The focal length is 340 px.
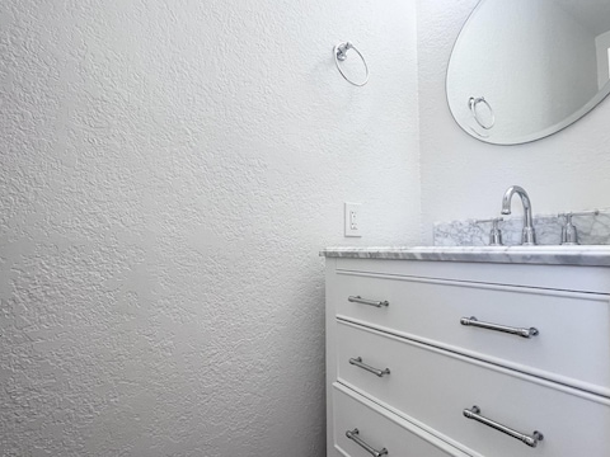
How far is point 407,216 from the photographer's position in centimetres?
148

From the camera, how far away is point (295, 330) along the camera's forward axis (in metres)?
1.19

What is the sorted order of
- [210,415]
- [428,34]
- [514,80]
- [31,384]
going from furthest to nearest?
[428,34], [514,80], [210,415], [31,384]

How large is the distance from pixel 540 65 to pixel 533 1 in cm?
25

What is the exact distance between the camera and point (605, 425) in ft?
1.61

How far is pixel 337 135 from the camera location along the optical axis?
133cm

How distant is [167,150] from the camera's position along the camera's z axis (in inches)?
40.2

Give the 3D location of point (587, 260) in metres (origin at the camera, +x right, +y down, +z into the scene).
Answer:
(0.44, 0.05, 0.51)

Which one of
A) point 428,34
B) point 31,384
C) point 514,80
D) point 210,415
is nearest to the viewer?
point 31,384

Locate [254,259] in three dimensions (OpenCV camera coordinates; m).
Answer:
(-0.16, 0.10, 1.13)

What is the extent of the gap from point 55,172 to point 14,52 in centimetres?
30

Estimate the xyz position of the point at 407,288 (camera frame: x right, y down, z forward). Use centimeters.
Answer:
(26, 15, 84)

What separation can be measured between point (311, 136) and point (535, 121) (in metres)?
0.78

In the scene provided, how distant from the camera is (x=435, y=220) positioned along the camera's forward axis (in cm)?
146

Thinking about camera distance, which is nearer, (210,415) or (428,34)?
(210,415)

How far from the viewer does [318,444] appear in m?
1.19

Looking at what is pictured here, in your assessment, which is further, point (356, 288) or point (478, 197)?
point (478, 197)

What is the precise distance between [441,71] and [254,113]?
2.87 feet

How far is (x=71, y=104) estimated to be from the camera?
3.00 feet

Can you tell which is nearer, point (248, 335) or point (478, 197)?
point (248, 335)

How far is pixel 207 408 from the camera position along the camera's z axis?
1036 mm

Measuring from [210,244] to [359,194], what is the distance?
61cm

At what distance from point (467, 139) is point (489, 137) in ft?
0.33
